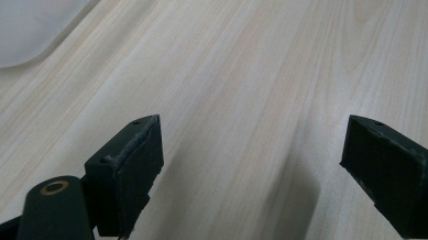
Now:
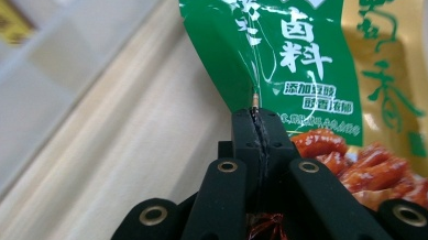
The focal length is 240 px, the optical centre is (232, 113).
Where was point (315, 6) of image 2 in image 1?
out of view
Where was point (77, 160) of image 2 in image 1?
[116, 25]
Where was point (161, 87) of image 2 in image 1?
out of view
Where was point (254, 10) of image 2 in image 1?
out of view
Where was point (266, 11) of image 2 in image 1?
out of view
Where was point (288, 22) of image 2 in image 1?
out of view
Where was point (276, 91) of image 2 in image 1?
out of view
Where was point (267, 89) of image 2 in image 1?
out of view
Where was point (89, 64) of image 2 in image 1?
out of view
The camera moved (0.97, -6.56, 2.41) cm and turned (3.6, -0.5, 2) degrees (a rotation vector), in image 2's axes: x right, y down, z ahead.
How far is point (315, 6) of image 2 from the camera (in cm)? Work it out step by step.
Same point in image 1: out of view, so can't triangulate
Depth: about 13.9 cm
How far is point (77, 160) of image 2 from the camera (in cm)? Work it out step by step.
Same point in image 1: (116, 25)
Lens distortion: small
Corrected for the turn = (116, 25) rotated by (-3.6, 0.5, -2) degrees = (118, 46)
Shift in y = 46 - 160 = -114 px
Pixels from centre = 46 - 113 = -67 px
Depth = (focal length * move down - pixels from centre * move ahead) / shift = (240 * (-6.56) - (-67) * 2.41) / (-114) = (-1574.4 - (-161.47)) / (-114) = -1412.93 / (-114) = 12.4 cm
